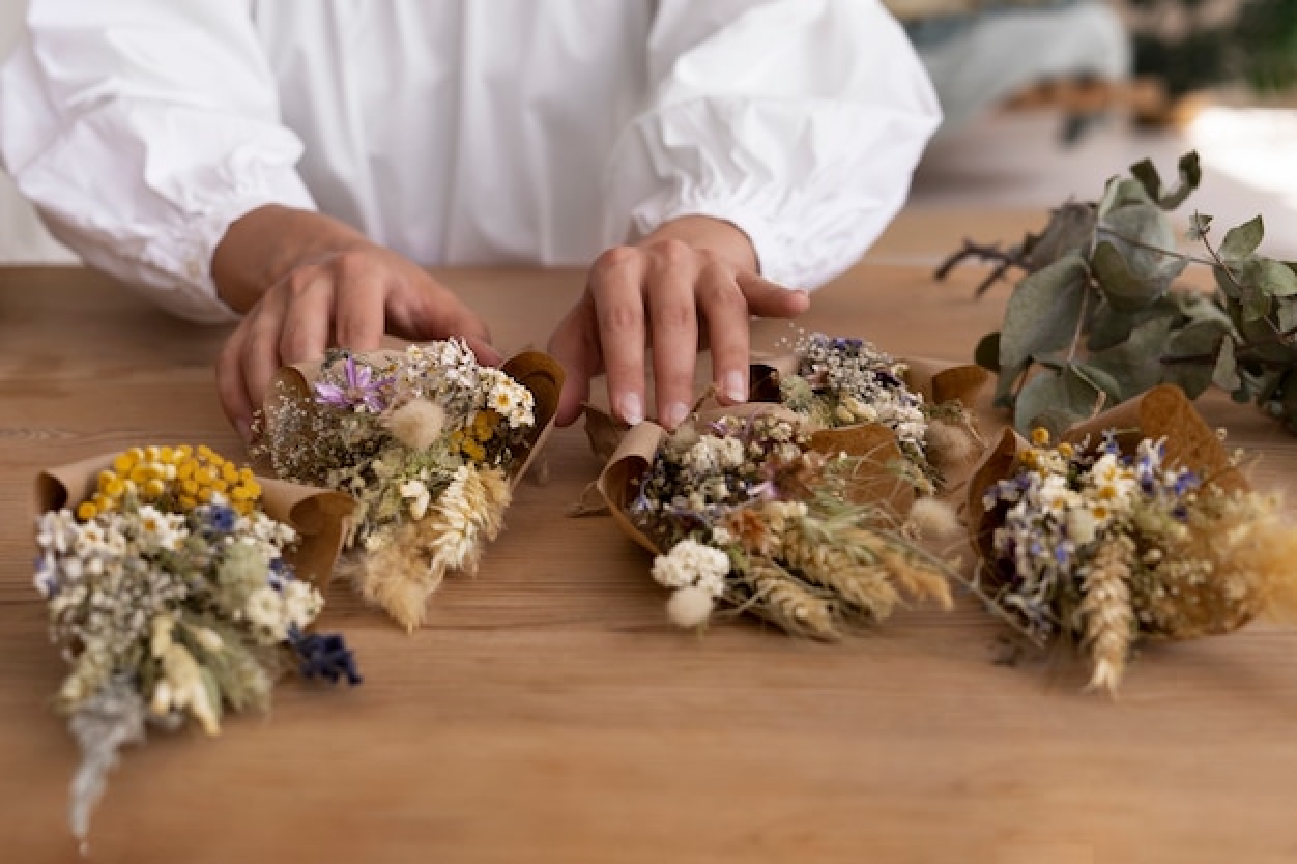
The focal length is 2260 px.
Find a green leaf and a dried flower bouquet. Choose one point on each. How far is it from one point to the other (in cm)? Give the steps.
Green leaf: at (1043, 313), depth: about 103.3 cm
Dried flower bouquet: at (177, 595), depth: about 76.3 cm
Gap across the image: about 35.6 cm
Depth gap = 103.3 - 76.3 = 27.0 cm
Total distance = sqrt(gap across the image^2 + depth gap^2) = sqrt(35.6^2 + 27.0^2) = 44.7 cm
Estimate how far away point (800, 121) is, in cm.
121.6
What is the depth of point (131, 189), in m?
1.182
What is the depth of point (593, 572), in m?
0.861
